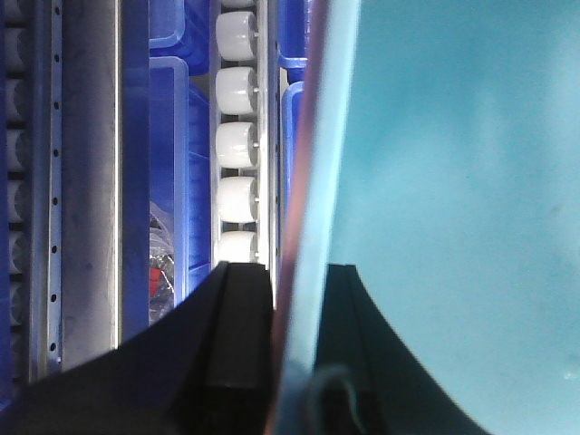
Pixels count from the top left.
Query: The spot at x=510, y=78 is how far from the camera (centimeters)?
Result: About 16.8 cm.
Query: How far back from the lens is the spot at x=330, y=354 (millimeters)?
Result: Looks like 77 mm.
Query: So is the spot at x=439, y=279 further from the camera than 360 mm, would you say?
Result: no
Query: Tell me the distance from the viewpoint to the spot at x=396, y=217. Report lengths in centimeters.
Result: About 16.9 cm.
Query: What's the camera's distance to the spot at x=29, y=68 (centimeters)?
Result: I'd say 29.0 cm.
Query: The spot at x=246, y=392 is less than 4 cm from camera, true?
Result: no
